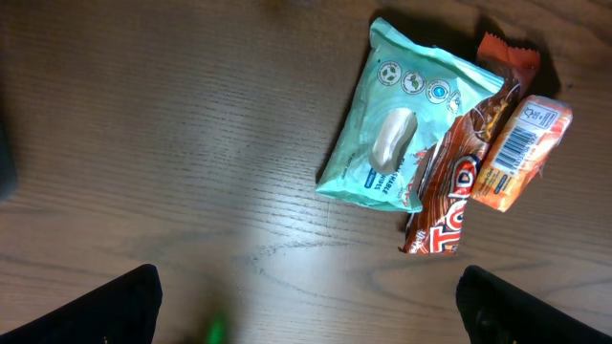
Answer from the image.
> To center the orange packet located at 532,133 on the gripper's axis, what sideways and vertical motion is required, in cm? Roughly is fine. Just the number. Positive means right and down.
(+15, -1)
> Distance and direction, both horizontal and vertical, from the gripper's aim to the teal packet located at 422,86, in cm? Roughly is fine. Just the number. Positive means right and down.
(+7, -4)
> Depth to the orange packet located at 532,133, please. Use cm. Roughly is fine. Just the number.
20
> Range to the teal packet located at 422,86, in cm? Roughly is fine. Just the number.
18
